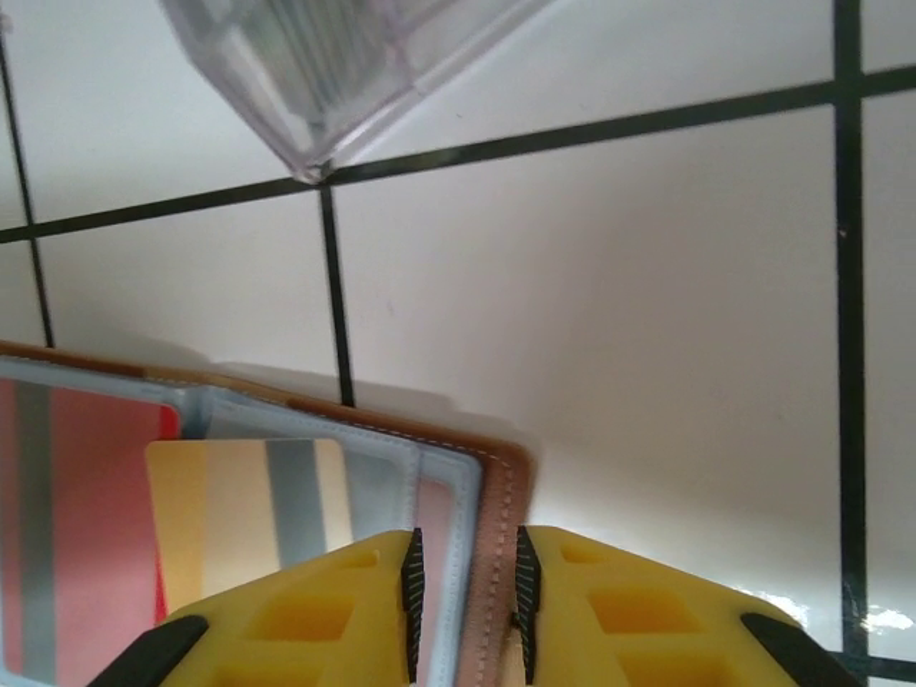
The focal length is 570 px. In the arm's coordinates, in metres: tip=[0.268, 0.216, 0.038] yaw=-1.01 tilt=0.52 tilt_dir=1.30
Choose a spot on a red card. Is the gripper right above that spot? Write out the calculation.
Red card: at (86, 531)
Spot straight below the gripper: (517, 500)
Offset right in the image: about -0.114 m
Offset up in the image: about -0.016 m
Image right, in the arm's axes = (cos(yaw), sin(yaw)) = (cos(-1.01), sin(-1.01)) = (0.532, -0.847)
Image up, in the arm's axes = (-sin(yaw), cos(yaw)) = (0.847, 0.532)
Move = offset right * image right + offset up * image up = -0.114 * (0.532, -0.847) + (-0.016) * (0.847, 0.532) = (-0.074, 0.088) m
Target = tip + move = (0.268, 0.216) + (-0.074, 0.088) = (0.194, 0.304) m
Distance to move = sqrt((-0.074)^2 + 0.088^2) = 0.115 m
Lined up (within 0.02 m)? 0.115 >= 0.02, so no
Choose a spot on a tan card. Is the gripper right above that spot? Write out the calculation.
Tan card: at (245, 501)
Spot straight below the gripper: (517, 500)
Offset right in the image: about -0.062 m
Offset up in the image: about -0.003 m
Image right, in the arm's axes = (cos(yaw), sin(yaw)) = (cos(-1.01), sin(-1.01)) = (0.532, -0.847)
Image up, in the arm's axes = (-sin(yaw), cos(yaw)) = (0.847, 0.532)
Move = offset right * image right + offset up * image up = -0.062 * (0.532, -0.847) + (-0.003) * (0.847, 0.532) = (-0.036, 0.051) m
Target = tip + move = (0.268, 0.216) + (-0.036, 0.051) = (0.232, 0.267) m
Distance to move = sqrt((-0.036)^2 + 0.051^2) = 0.062 m
Lined up (within 0.02 m)? 0.062 >= 0.02, so no
